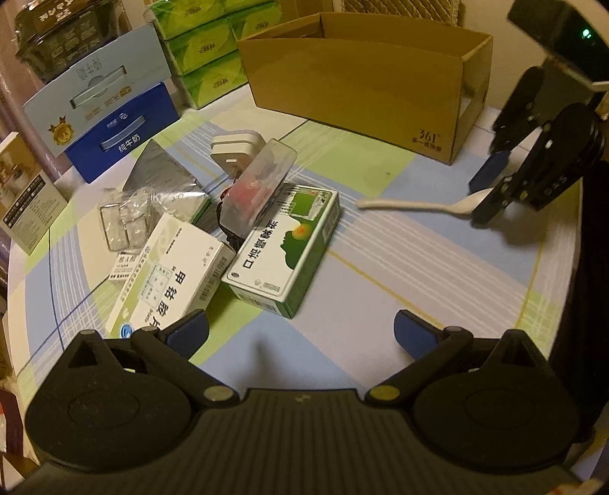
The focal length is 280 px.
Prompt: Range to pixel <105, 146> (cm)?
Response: 40.4 centimetres

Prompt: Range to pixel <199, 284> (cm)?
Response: 19.4 centimetres

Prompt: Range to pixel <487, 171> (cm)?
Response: 22.7 centimetres

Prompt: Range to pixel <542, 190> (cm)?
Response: 14.5 centimetres

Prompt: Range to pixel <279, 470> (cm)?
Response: 3.8 centimetres

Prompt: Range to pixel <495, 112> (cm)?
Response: 34.4 centimetres

